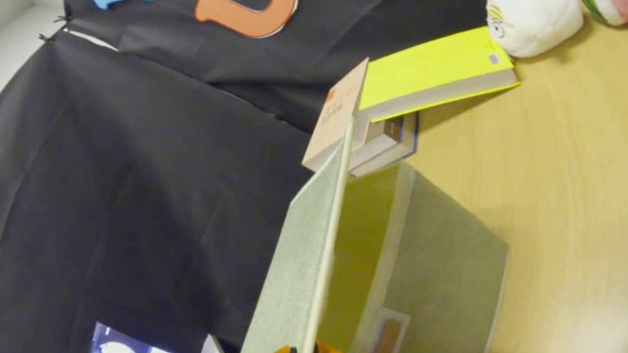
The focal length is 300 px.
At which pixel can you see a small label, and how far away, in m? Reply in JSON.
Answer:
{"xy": [388, 336], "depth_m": 0.170}

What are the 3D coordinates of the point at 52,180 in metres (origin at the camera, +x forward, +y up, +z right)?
(0.822, 0.032, -0.972)

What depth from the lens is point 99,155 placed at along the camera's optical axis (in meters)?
0.91

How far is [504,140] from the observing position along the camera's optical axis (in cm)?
37.0

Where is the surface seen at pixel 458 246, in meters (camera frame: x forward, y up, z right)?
(0.229, -0.064, 0.122)

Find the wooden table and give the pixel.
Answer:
[588,155]

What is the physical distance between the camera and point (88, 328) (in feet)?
2.45

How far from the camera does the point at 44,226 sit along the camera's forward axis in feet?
2.54

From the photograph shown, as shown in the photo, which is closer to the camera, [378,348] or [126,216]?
[378,348]

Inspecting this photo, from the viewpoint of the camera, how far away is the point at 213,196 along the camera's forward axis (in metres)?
1.03

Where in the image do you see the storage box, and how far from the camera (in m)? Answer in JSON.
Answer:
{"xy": [437, 287], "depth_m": 0.204}

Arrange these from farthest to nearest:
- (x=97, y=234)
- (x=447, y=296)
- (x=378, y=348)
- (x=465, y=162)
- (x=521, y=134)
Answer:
(x=97, y=234)
(x=465, y=162)
(x=521, y=134)
(x=447, y=296)
(x=378, y=348)

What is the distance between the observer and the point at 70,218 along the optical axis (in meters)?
0.83

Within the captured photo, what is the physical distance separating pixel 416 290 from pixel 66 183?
1182 mm

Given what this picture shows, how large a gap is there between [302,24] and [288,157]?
566 millimetres

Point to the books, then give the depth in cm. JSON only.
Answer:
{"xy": [437, 71], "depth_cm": 45.2}

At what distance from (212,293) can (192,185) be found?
0.45m

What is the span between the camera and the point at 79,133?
89.4cm

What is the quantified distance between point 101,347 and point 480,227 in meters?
1.00

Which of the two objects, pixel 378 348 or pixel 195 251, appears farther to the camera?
pixel 195 251

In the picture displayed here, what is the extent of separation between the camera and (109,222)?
88.6cm
